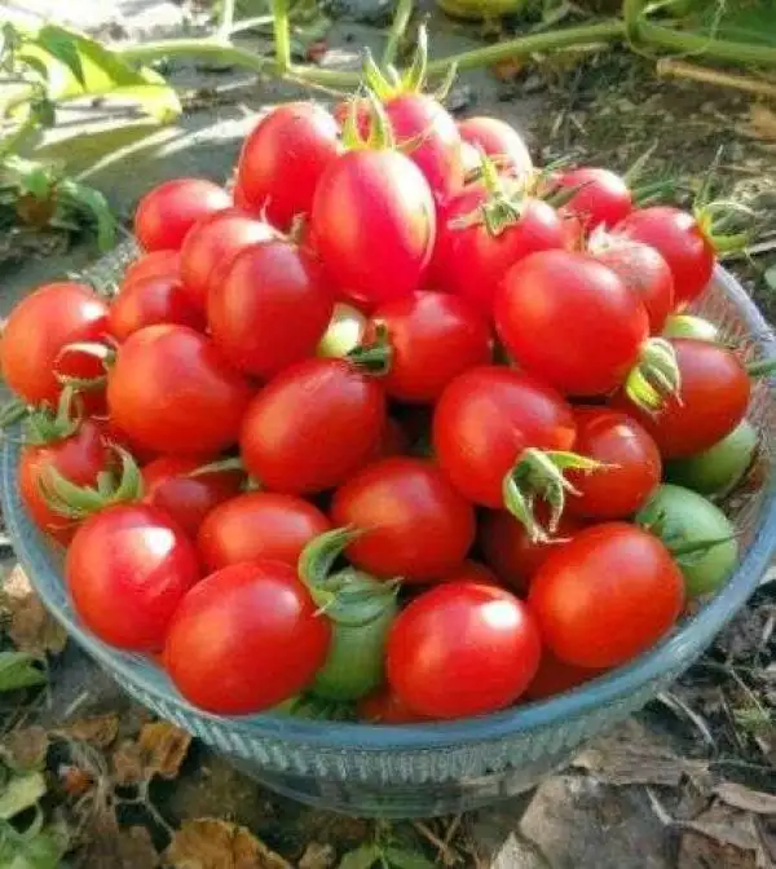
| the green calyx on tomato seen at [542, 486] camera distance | 47.8 cm |
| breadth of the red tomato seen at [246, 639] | 3.2 cm |
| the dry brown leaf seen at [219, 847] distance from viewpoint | 58.5 cm |
